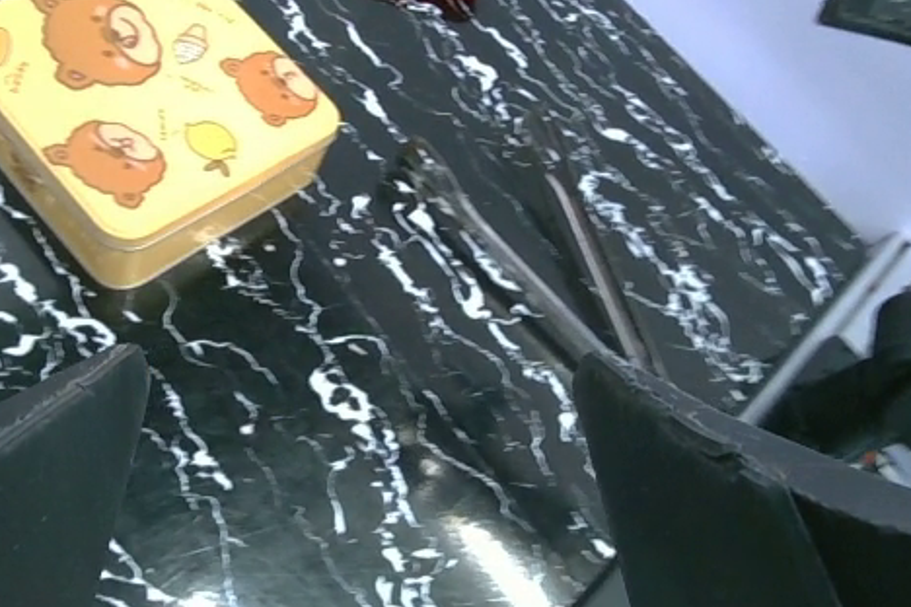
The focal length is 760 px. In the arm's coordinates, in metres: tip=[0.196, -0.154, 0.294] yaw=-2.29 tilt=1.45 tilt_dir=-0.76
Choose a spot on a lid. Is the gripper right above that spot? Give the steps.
Lid: at (158, 100)
Spot straight below the gripper: (177, 603)
Offset right in the image ≈ -0.057 m
Offset up in the image ≈ 0.267 m
Image right, in the arm's axes = (cos(yaw), sin(yaw)) = (cos(-2.29), sin(-2.29)) = (-0.659, -0.752)
Image up, in the arm's axes = (-sin(yaw), cos(yaw)) = (0.752, -0.659)
Move = offset right × image right + offset up × image up = -0.057 × (-0.659, -0.752) + 0.267 × (0.752, -0.659) = (0.238, -0.133) m
New position = tip + move = (0.196, -0.154) + (0.238, -0.133) = (0.434, -0.287) m
Length of the move = √(0.238² + (-0.133)²) = 0.273 m
Lined up (within 0.02 m)? 0.273 ≥ 0.02, so no
